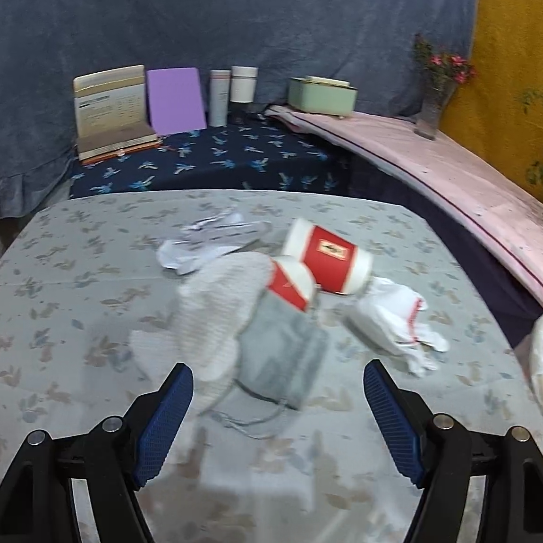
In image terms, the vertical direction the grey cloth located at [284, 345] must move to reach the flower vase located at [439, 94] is up.
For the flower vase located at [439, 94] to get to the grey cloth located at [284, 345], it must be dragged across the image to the left.
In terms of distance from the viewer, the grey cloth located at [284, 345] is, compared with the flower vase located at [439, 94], closer.
